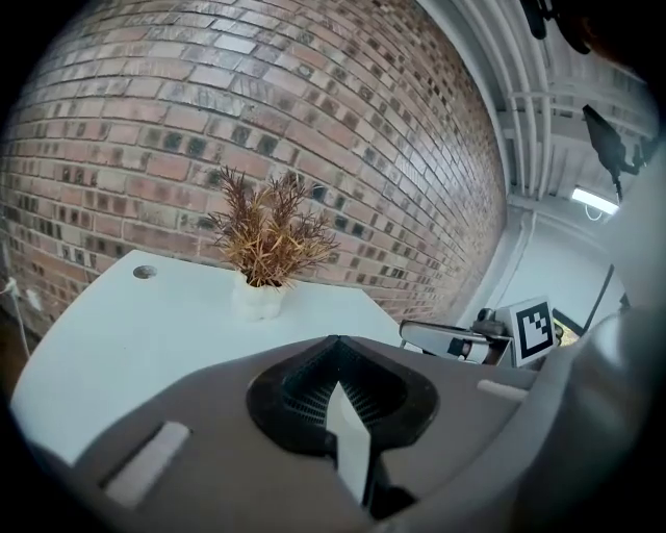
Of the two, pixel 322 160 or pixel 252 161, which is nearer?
pixel 252 161

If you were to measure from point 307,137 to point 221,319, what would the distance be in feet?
1.536

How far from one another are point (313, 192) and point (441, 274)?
112.1cm

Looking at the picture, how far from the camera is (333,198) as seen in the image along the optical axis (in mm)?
456

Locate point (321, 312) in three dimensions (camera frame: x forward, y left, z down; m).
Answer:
(0.406, 0.037, 0.132)

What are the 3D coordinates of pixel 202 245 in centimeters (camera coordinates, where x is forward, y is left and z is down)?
(33.8, 34.6, -4.8)

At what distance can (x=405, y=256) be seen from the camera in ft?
2.433

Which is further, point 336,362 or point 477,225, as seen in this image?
point 477,225

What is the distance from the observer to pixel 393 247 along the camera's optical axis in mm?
672

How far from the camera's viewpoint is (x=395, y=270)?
2.458 ft

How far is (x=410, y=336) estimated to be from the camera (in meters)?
0.171

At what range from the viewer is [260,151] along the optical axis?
1.033ft

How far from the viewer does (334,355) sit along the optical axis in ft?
0.321

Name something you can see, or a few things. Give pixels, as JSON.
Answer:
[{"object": "plant", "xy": [269, 235]}]

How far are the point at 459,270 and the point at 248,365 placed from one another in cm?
170.1

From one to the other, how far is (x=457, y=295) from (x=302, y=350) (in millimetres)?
2141

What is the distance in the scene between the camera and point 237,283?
26.1 centimetres

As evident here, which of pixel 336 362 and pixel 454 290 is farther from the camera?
pixel 454 290
